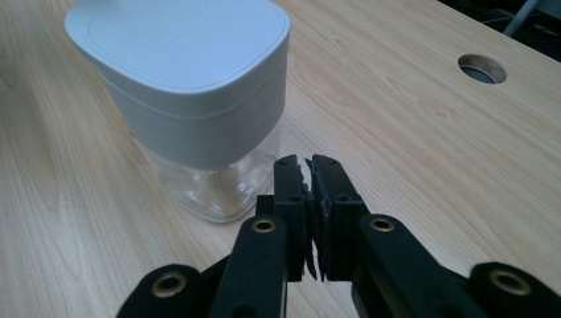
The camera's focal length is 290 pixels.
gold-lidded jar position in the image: not in frame
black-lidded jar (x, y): not in this picture
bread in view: no
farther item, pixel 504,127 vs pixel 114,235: pixel 504,127
